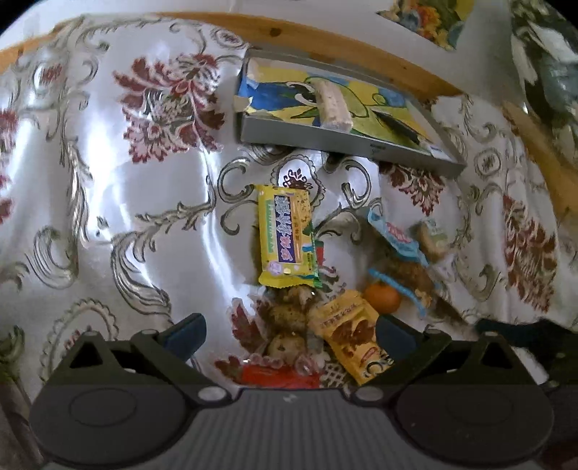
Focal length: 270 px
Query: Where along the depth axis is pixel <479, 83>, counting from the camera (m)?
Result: I'd estimate 0.517 metres.
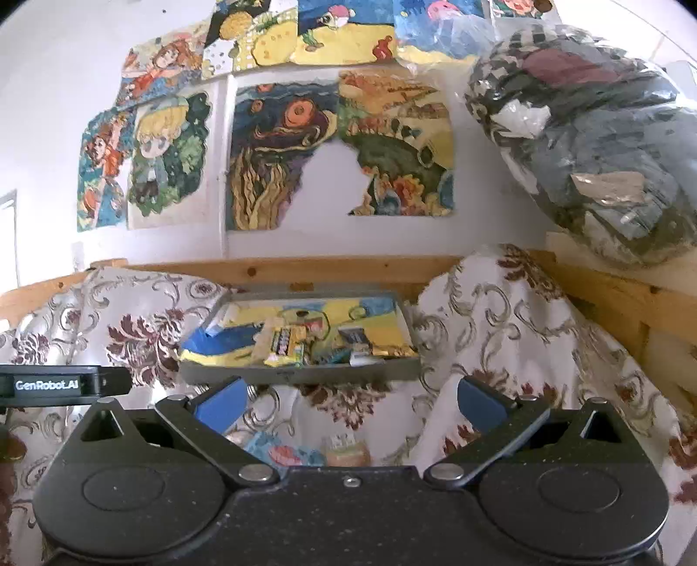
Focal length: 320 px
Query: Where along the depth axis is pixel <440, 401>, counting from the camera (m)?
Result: I'd estimate 0.355 metres.
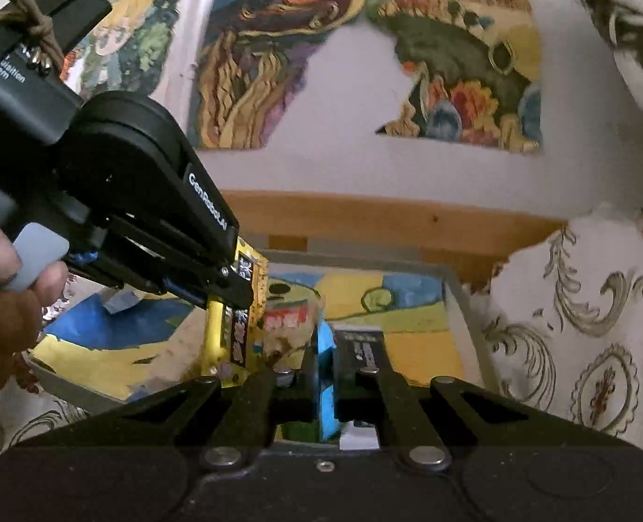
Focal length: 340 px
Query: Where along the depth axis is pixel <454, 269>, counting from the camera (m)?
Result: I'd estimate 0.393 metres.
